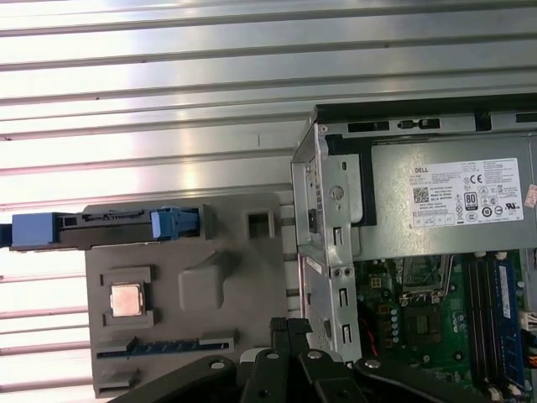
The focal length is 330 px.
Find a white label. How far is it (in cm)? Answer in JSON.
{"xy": [468, 192], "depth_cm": 22.3}
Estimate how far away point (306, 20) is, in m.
0.388
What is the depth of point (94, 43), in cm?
38.1
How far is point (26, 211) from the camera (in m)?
0.373
